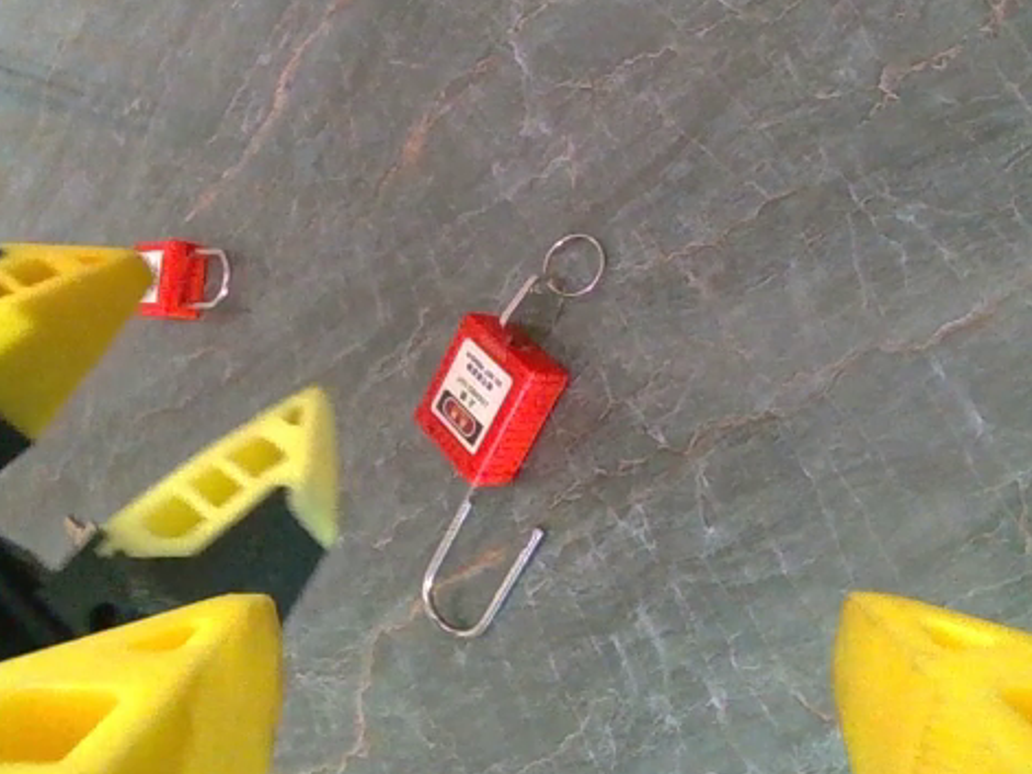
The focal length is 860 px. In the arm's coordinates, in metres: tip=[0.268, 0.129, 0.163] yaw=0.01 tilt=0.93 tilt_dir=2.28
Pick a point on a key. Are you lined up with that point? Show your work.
Key: pixel (518, 299)
Where the gripper would land, going straight down: (961, 556)
Error right in the picture ≈ -0.139 m
Error up in the picture ≈ 0.083 m
Picture right, in the arm's axes = (cos(yaw), sin(yaw)) = (cos(0.01), sin(0.01)) = (1.000, 0.010)
Picture up, in the arm's axes = (-sin(yaw), cos(yaw)) = (-0.010, 1.000)
Move = error right × picture right + error up × picture up = -0.139 × (1.000, 0.010) + 0.083 × (-0.010, 1.000) = (-0.140, 0.082) m
New position = tip + move = (0.268, 0.129) + (-0.140, 0.082) = (0.128, 0.211) m
Length of the move = √((-0.140)² + 0.082²) = 0.162 m
Lined up (within 0.02 m)? 0.162 ≥ 0.02, so no
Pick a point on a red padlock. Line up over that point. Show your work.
Red padlock: pixel (489, 402)
Where the gripper would land, going straight down: (961, 556)
Error right in the picture ≈ -0.134 m
Error up in the picture ≈ 0.044 m
Picture right, in the arm's axes = (cos(yaw), sin(yaw)) = (cos(0.01), sin(0.01)) = (1.000, 0.010)
Picture up, in the arm's axes = (-sin(yaw), cos(yaw)) = (-0.010, 1.000)
Move = error right × picture right + error up × picture up = -0.134 × (1.000, 0.010) + 0.044 × (-0.010, 1.000) = (-0.134, 0.043) m
New position = tip + move = (0.268, 0.129) + (-0.134, 0.043) = (0.134, 0.172) m
Length of the move = √((-0.134)² + 0.043²) = 0.141 m
Lined up already (within 0.02 m)? 0.141 ≥ 0.02, so no
